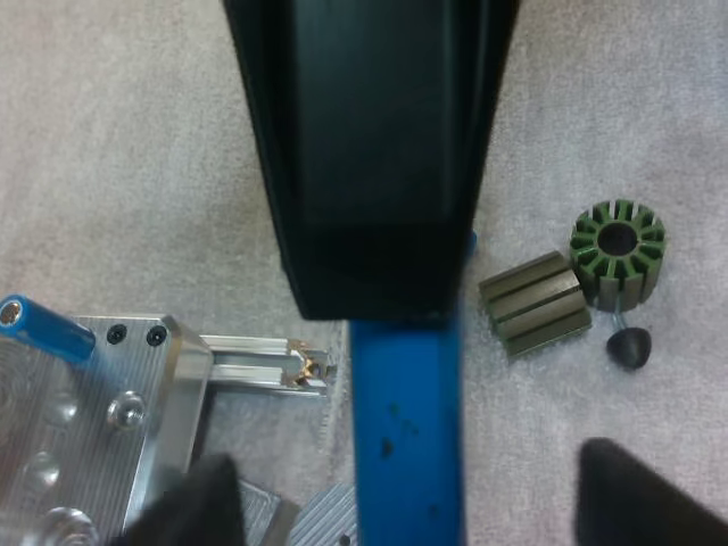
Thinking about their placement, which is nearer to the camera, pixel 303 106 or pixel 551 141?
pixel 303 106

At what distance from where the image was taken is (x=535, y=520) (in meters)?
0.31

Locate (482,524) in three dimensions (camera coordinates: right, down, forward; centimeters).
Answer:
(4.8, 10.9, 31.7)

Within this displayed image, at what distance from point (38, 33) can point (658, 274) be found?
1.582ft

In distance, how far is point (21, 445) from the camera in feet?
1.08

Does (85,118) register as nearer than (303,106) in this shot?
No

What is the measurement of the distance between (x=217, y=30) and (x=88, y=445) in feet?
0.98

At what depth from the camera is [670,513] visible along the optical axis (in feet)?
0.26

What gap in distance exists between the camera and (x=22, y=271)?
44.6cm

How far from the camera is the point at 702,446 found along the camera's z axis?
306 mm

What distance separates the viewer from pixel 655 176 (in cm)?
35.9

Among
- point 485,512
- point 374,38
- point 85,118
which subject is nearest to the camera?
point 374,38

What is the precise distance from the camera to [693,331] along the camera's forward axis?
32.6 cm

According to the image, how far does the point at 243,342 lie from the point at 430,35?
299 mm

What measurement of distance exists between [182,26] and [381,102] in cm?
46.6

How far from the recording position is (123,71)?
492 mm

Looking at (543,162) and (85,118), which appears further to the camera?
(85,118)

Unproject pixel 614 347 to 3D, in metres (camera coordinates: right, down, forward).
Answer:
(0.109, 0.028, 0.321)

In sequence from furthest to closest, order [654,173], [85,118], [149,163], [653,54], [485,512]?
[85,118], [149,163], [653,54], [654,173], [485,512]

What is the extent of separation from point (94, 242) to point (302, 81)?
1.312 feet

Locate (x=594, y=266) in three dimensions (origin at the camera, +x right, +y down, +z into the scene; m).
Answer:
(0.096, -0.009, 0.310)

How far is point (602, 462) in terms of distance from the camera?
96 millimetres

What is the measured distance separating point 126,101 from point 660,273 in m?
0.36
